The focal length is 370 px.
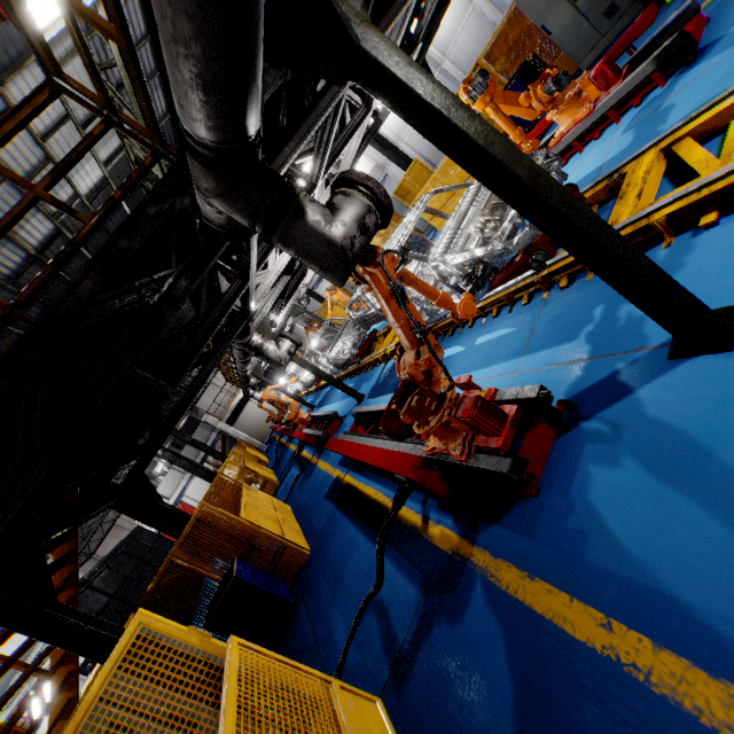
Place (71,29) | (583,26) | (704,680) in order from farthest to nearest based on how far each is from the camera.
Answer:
(583,26)
(71,29)
(704,680)

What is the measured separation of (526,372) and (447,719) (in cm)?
311

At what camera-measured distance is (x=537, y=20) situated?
326 inches

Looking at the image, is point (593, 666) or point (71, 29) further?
point (71, 29)

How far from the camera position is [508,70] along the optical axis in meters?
10.1

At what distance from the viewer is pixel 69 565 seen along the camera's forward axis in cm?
586

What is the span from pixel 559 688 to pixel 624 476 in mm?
1331

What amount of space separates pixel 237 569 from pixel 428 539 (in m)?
3.89

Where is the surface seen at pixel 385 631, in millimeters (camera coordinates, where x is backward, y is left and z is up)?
(-3777, -195, -2721)

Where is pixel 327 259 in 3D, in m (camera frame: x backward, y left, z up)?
(-2.92, 0.31, 0.85)

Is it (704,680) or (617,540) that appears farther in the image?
(617,540)

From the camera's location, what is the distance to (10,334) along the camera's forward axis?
408 inches

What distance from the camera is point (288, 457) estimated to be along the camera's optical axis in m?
16.4

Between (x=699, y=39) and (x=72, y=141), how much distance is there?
11912 mm

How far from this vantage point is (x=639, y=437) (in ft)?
8.30

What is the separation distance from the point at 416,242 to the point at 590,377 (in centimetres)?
528

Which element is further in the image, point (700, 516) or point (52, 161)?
point (52, 161)

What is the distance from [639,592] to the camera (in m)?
2.04

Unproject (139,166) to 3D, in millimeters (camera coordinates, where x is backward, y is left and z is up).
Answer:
(-3586, 2224, 1955)

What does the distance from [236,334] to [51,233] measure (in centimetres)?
676

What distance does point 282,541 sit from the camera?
693 centimetres

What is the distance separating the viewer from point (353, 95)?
22.1ft

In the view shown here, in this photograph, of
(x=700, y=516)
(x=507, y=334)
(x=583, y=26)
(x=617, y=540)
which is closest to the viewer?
(x=700, y=516)
